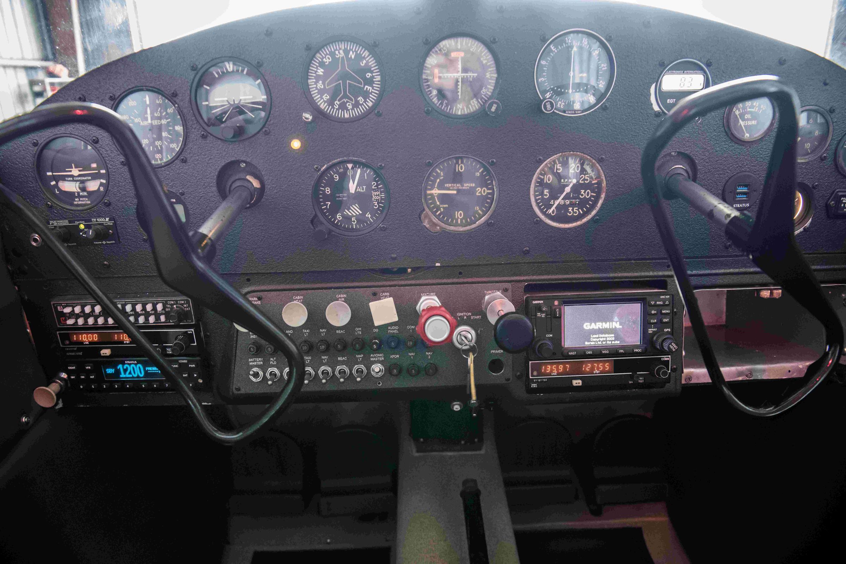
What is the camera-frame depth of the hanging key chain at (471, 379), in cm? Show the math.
Opposite edges: (468, 348), (475, 416)
True span across the line of sight ≈ 7.0 cm
Apparent span = √((475 − 468)² + (416 − 348)²) = 68 px
Focal length ≈ 470 px
Distance from the camera = focal length × true span ÷ apparent span = 470 × 7.0 ÷ 68 = 48.4 cm
